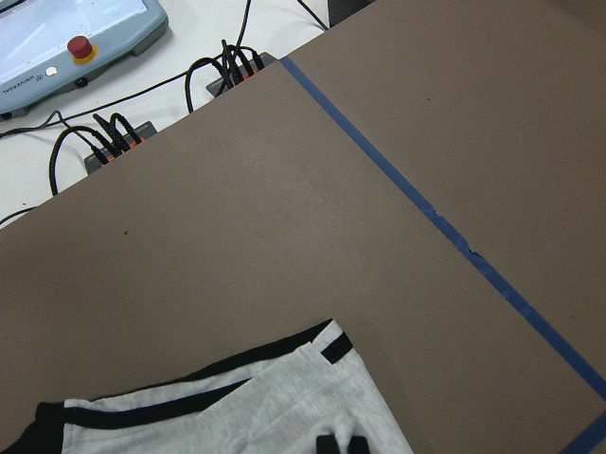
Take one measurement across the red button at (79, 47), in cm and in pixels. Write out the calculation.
Real size ≈ 3.0 cm
Endpoints: (73, 38), (86, 57)
Size in pixels = √((86 - 73)² + (57 - 38)²) = 23 px
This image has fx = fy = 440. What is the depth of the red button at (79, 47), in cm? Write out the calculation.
Distance = focal length · real size / size in pixels = 440 · 3.0 / 23 = 57.4 cm
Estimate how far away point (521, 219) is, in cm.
34.0
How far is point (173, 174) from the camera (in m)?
0.402
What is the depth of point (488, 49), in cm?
42.1
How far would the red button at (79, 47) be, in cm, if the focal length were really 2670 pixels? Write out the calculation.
Distance = focal length · real size / size in pixels = 2670 · 3.0 / 23 = 348.3 cm
